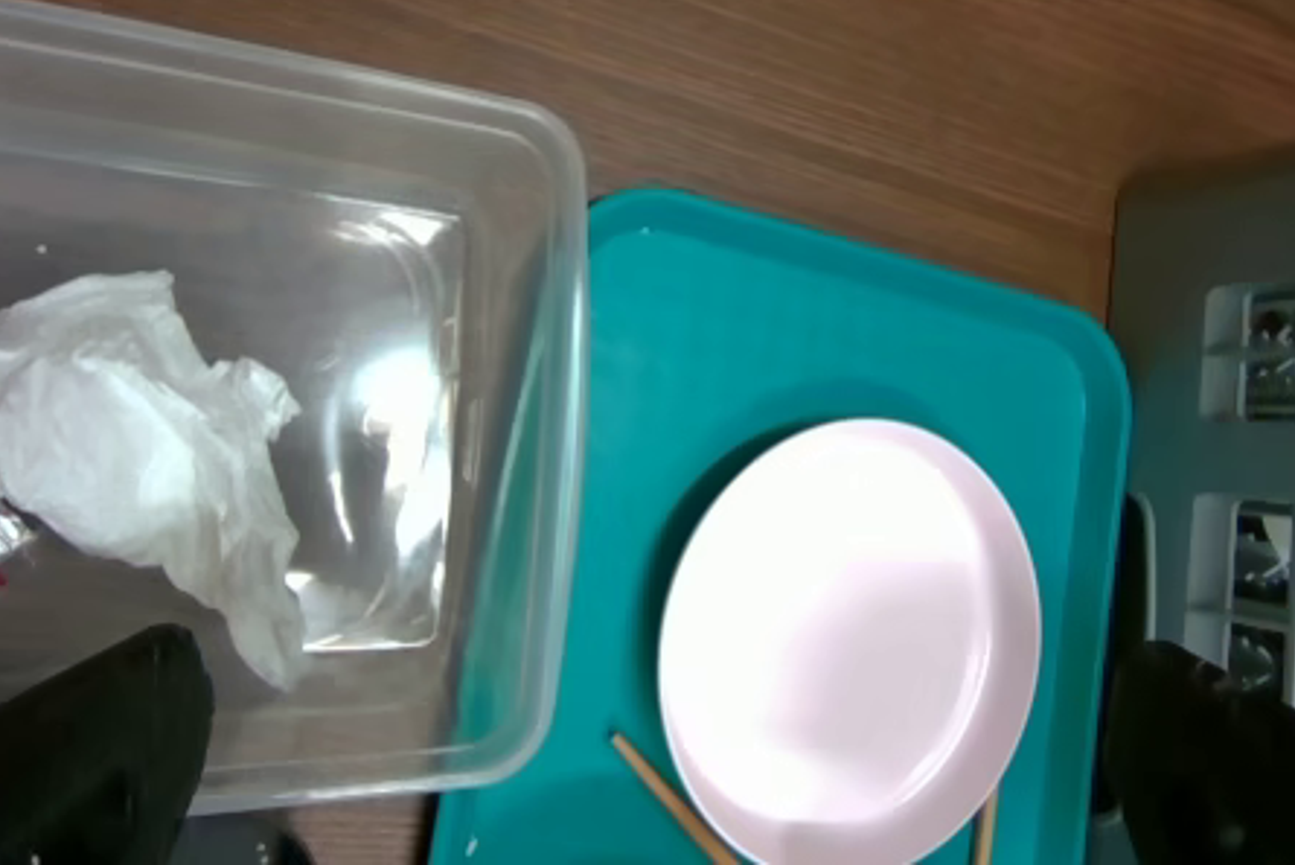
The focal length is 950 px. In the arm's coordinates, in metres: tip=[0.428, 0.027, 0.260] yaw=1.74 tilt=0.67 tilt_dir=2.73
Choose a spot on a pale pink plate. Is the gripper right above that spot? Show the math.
Pale pink plate: pixel (851, 627)
Going straight down, the gripper lands at: (366, 499)
Error right in the image: about 0.203 m
Error up in the image: about -0.059 m
Image right, in the arm's axes = (cos(yaw), sin(yaw)) = (cos(1.74), sin(1.74)) = (-0.168, 0.986)
Image up, in the arm's axes = (-sin(yaw), cos(yaw)) = (-0.986, -0.168)
Move = error right * image right + error up * image up = 0.203 * (-0.168, 0.986) + (-0.059) * (-0.986, -0.168) = (0.024, 0.210) m
Target = tip + move = (0.428, 0.027) + (0.024, 0.210) = (0.452, 0.237) m
Distance to move = sqrt(0.024^2 + 0.210^2) = 0.211 m
Lined up (within 0.02 m)? 0.211 >= 0.02, so no
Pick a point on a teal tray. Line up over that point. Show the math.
Teal tray: pixel (772, 327)
Going straight down, the gripper lands at: (366, 499)
Error right in the image: about 0.164 m
Error up in the image: about 0.069 m
Image right, in the arm's axes = (cos(yaw), sin(yaw)) = (cos(1.74), sin(1.74)) = (-0.168, 0.986)
Image up, in the arm's axes = (-sin(yaw), cos(yaw)) = (-0.986, -0.168)
Move = error right * image right + error up * image up = 0.164 * (-0.168, 0.986) + 0.069 * (-0.986, -0.168) = (-0.096, 0.150) m
Target = tip + move = (0.428, 0.027) + (-0.096, 0.150) = (0.332, 0.177) m
Distance to move = sqrt((-0.096)^2 + 0.150^2) = 0.178 m
Lined up to begin with (within 0.02 m)? 0.178 >= 0.02, so no
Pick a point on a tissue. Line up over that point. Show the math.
Tissue: pixel (82, 412)
Going straight down, the gripper lands at: (366, 499)
Error right in the image: about -0.082 m
Error up in the image: about 0.029 m
Image right, in the arm's axes = (cos(yaw), sin(yaw)) = (cos(1.74), sin(1.74)) = (-0.168, 0.986)
Image up, in the arm's axes = (-sin(yaw), cos(yaw)) = (-0.986, -0.168)
Move = error right * image right + error up * image up = -0.082 * (-0.168, 0.986) + 0.029 * (-0.986, -0.168) = (-0.015, -0.086) m
Target = tip + move = (0.428, 0.027) + (-0.015, -0.086) = (0.413, -0.059) m
Distance to move = sqrt((-0.015)^2 + (-0.086)^2) = 0.087 m
Lined up to begin with (within 0.02 m)? 0.087 >= 0.02, so no
